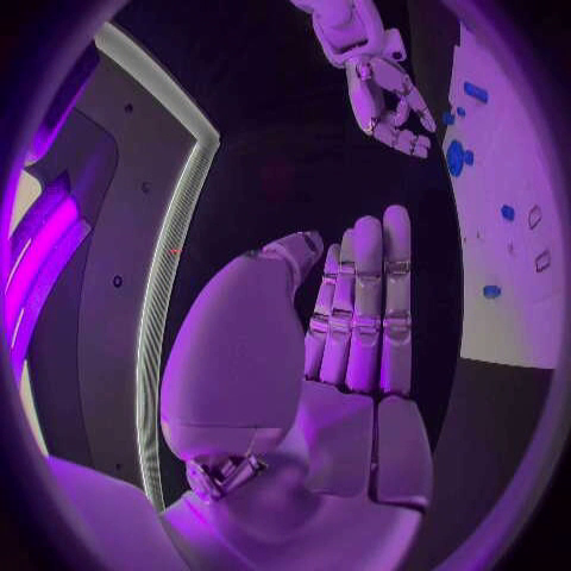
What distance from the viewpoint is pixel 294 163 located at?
922 mm

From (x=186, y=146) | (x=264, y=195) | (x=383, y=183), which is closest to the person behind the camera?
(x=383, y=183)

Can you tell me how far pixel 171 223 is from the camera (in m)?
1.269

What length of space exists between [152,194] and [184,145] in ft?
2.267

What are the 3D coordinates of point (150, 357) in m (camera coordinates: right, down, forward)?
(-1.166, 0.493, 1.005)

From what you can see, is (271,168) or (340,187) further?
(271,168)

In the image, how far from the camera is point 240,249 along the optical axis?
3.137 ft

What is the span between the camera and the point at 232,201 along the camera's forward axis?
1120 millimetres

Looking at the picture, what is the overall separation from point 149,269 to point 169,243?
271mm

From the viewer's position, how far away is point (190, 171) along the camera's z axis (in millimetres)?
1431

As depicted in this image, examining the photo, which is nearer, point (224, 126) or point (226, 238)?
point (226, 238)

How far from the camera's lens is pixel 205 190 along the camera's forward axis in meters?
1.398

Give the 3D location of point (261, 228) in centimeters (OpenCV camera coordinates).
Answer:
(-16.2, -26.4, 92.2)

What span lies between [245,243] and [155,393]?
4.189ft

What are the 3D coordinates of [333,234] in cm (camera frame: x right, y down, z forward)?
(21.1, -18.6, 71.8)

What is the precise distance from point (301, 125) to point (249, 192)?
0.580 metres

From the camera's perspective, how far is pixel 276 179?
3.143 ft

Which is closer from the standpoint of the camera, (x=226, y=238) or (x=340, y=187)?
(x=340, y=187)

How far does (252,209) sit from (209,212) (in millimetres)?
519

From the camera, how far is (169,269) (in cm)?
120.4

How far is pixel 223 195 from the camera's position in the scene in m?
1.204

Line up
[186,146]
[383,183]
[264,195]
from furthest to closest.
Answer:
[186,146], [264,195], [383,183]

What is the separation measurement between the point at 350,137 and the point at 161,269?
65.84 inches
